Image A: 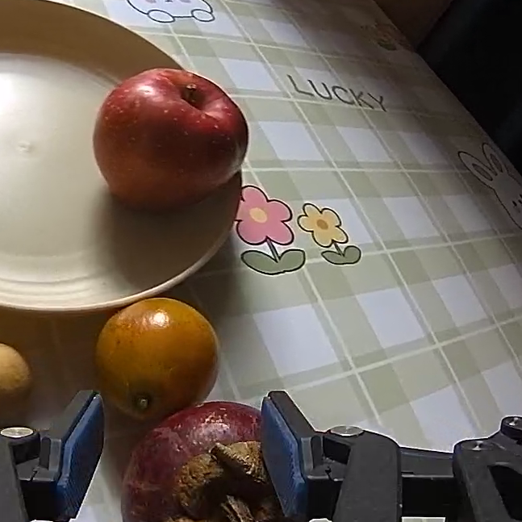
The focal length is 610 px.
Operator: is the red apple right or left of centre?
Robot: Left.
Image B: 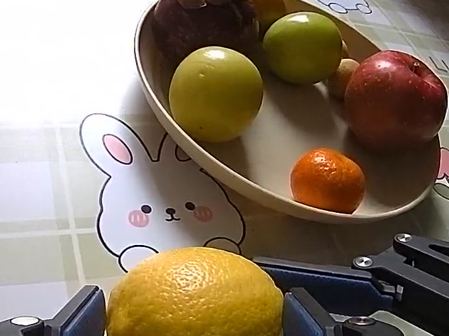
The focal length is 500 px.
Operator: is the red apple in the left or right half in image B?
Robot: Right.
